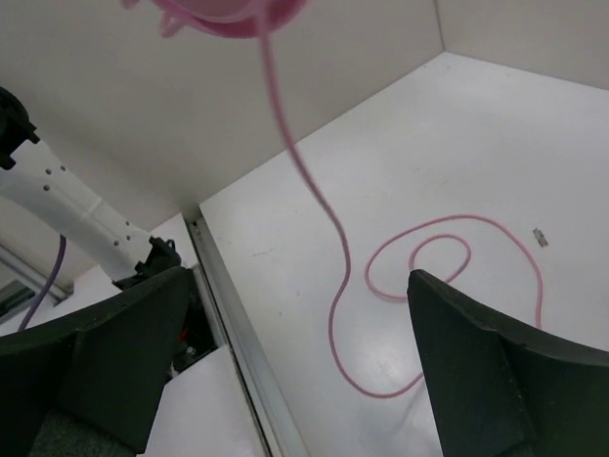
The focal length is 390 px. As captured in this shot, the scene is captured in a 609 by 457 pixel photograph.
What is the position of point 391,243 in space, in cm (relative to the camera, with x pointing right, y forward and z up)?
(13.1, 57.4, -2.2)

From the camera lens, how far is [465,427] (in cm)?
9.3

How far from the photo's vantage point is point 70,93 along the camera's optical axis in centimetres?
65.8

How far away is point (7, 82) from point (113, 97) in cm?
15.2

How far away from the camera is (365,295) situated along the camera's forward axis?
1.738 ft

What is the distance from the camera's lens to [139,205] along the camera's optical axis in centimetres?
80.9

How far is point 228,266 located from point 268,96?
1.223 ft

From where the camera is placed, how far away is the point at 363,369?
0.458m

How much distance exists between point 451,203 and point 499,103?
0.873 ft

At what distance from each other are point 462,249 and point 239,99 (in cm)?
52.9

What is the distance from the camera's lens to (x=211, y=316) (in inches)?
23.90

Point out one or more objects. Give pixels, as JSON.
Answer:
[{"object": "cable", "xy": [344, 241]}]

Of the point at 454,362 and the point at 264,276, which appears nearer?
the point at 454,362

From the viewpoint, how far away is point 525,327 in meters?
0.088

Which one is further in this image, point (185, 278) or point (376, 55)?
point (376, 55)

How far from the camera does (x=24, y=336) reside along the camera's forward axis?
0.082 m

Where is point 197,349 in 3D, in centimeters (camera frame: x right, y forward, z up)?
(-15.8, 57.0, -17.9)

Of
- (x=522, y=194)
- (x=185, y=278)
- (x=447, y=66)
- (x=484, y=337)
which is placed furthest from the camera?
(x=447, y=66)
